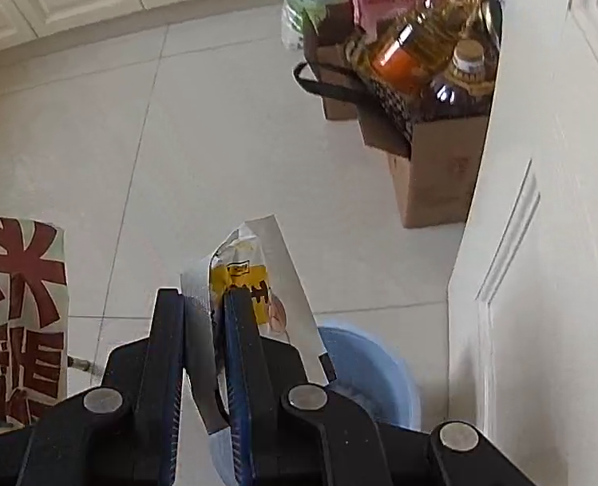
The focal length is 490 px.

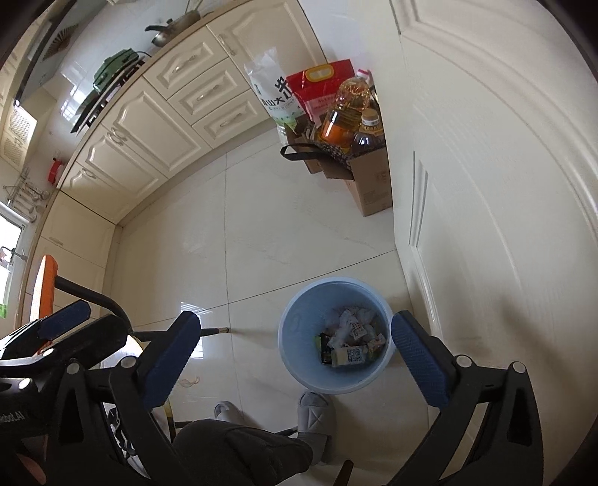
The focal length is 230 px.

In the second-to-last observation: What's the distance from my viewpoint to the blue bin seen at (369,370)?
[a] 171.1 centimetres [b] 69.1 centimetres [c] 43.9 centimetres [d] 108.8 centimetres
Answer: b
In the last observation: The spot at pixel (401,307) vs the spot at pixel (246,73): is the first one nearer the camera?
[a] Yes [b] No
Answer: a
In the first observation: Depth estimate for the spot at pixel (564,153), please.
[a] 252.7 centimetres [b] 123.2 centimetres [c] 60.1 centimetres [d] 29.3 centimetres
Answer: d
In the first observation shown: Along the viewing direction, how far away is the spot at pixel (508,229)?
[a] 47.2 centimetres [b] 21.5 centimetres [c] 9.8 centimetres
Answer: a
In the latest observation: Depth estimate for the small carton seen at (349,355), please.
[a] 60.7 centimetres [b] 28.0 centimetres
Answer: a
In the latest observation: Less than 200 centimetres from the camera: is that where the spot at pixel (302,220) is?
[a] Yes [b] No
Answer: a
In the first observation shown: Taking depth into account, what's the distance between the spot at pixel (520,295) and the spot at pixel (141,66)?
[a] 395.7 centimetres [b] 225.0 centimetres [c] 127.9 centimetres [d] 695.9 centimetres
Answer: c
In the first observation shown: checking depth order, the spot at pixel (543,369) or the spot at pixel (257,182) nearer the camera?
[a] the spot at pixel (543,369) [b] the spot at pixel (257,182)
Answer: a
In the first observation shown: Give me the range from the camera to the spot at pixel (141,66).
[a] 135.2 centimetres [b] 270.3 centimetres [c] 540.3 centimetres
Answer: a
